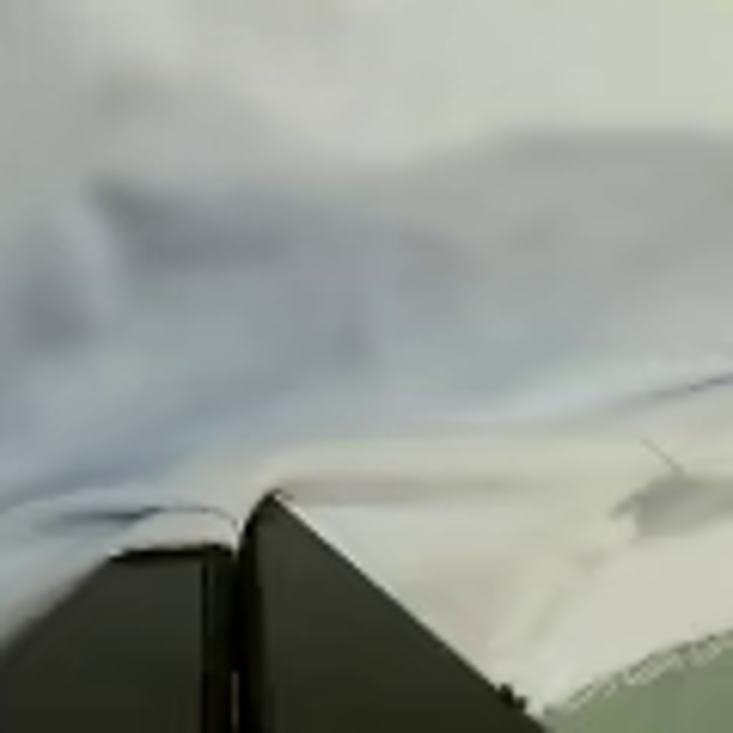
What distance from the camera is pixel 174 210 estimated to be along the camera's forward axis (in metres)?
0.27

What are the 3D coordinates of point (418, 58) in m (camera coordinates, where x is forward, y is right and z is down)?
(0.307, 0.011, -0.065)

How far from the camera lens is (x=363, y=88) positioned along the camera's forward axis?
0.983ft

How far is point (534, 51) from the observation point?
0.33m

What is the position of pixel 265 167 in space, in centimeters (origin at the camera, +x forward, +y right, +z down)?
(28.6, -2.0, -3.9)

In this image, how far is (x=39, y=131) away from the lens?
249mm

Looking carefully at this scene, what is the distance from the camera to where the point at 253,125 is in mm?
282

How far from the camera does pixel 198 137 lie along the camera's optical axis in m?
0.27

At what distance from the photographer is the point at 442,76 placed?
31.3 cm

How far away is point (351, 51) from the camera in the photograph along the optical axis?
295mm

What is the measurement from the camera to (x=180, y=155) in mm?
270
